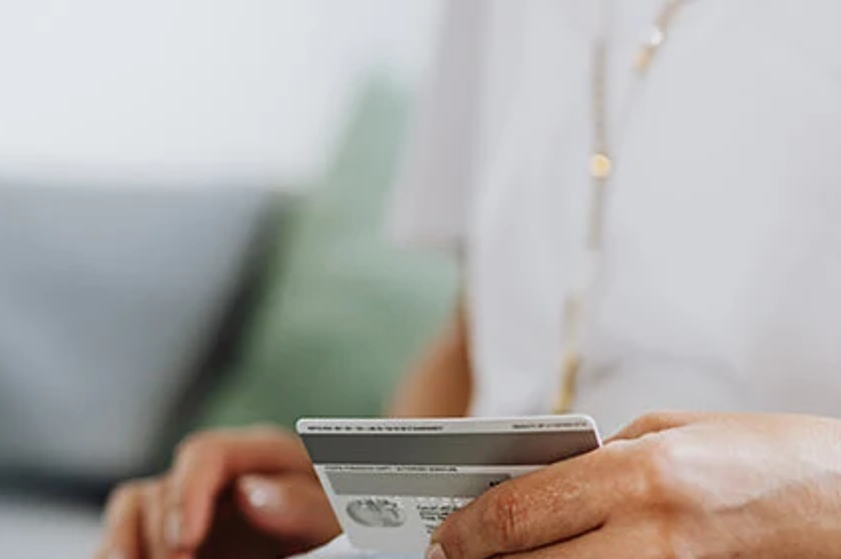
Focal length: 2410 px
In the real world, the longest dimension of the white credit card seen at 430,468 is about eight centimetres.
The estimated depth of the white credit card seen at 430,468 from the camera is seventy centimetres.
The green pillow has a depth from the camera of one hundred fifty-nine centimetres.
